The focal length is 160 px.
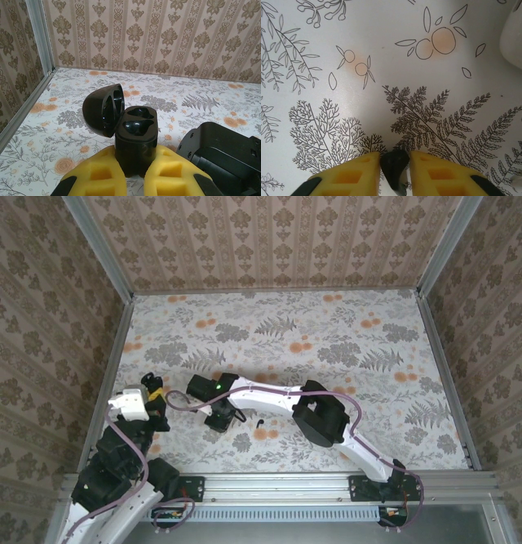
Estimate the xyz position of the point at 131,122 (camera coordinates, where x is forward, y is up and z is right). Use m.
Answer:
(0.085, -0.013, 0.000)

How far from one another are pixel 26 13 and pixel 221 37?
744 mm

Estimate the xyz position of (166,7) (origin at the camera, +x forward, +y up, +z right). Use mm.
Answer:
(585, 338, 129)

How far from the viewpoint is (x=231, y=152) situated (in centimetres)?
13.9

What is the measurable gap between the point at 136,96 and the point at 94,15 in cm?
34.6

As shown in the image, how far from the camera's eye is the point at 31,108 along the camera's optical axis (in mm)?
481

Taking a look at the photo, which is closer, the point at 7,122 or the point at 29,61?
the point at 7,122

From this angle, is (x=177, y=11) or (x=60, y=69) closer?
(x=177, y=11)

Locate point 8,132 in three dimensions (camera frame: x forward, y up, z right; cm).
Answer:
(40.7, -8.9, -32.0)

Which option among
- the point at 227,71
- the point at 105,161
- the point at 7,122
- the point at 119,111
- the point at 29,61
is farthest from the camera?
the point at 227,71

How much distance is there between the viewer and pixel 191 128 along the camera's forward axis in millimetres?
474

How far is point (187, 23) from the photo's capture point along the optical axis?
0.620 metres

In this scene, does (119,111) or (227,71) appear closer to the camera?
(119,111)

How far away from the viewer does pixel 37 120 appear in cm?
43.6

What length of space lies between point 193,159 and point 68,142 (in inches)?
12.93

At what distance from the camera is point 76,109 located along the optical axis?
1.592ft

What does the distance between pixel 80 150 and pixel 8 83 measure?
0.311 meters

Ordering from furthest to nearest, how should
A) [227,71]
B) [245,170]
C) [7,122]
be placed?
[227,71] → [7,122] → [245,170]

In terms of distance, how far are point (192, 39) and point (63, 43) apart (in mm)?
535

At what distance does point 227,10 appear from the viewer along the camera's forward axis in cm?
59.6

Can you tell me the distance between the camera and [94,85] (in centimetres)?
59.1

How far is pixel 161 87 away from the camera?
2.092 feet

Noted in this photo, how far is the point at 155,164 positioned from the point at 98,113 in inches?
1.29
